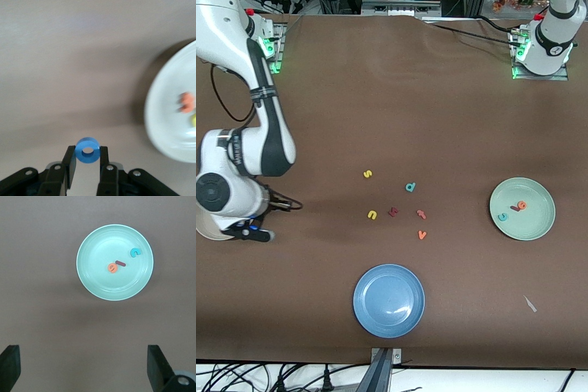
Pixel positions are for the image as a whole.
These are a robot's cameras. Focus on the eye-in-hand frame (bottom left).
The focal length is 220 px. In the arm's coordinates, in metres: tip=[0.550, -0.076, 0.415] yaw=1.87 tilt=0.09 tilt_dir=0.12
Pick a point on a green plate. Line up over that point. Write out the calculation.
Green plate: pixel (96, 243)
Where the gripper would land: (96, 263)
Gap right in the picture ≈ 0.000 m
Gap up in the picture ≈ 0.053 m
Picture right, in the arm's axes = (cos(yaw), sin(yaw)) = (cos(1.87), sin(1.87)) = (-0.295, 0.956)
Picture up, in the arm's axes = (-sin(yaw), cos(yaw)) = (-0.956, -0.295)
Move = gap right × picture right + gap up × picture up = 0.000 × (-0.295, 0.956) + 0.053 × (-0.956, -0.295) = (-0.051, -0.016) m
New position = tip + move = (0.550, -0.076) + (-0.051, -0.016) = (0.499, -0.092) m
Distance to move = √((-0.051)² + (-0.016)²) = 0.053 m
Lined up before the move (within 0.02 m)? 0.053 ≥ 0.02, so no
